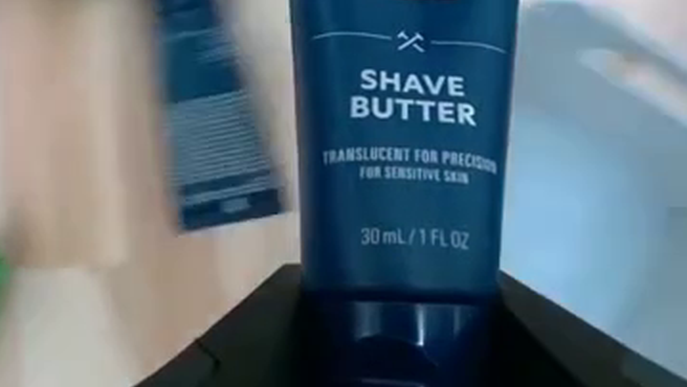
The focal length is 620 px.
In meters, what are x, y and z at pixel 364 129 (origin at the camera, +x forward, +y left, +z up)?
(0.085, -0.003, 0.009)

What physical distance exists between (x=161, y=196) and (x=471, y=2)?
190mm

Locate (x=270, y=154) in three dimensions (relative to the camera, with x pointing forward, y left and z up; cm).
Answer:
(24.6, 2.9, 1.5)

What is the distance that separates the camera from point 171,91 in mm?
229

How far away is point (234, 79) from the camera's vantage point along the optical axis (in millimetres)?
230

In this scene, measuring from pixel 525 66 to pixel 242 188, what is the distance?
0.12 meters

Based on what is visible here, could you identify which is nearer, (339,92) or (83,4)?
(339,92)

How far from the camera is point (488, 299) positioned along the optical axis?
0.09 meters

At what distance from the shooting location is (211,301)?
256mm

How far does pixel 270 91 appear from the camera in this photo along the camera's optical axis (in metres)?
0.25

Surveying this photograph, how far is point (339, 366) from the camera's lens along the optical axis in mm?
86

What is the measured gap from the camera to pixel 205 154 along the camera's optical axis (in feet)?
0.78

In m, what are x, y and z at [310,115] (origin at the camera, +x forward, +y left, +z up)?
(0.087, 0.005, 0.011)

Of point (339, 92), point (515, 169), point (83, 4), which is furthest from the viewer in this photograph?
point (515, 169)

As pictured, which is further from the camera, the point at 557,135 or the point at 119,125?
the point at 557,135

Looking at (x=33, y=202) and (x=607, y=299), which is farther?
(x=607, y=299)

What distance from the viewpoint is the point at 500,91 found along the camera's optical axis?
87mm

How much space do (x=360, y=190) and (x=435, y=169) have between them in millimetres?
10

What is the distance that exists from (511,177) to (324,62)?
0.644 feet

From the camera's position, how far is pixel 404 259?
0.08 metres

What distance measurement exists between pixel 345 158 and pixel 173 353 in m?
0.20

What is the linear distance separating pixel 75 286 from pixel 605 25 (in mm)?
214

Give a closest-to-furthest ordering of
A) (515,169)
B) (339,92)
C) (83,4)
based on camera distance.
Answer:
1. (339,92)
2. (83,4)
3. (515,169)
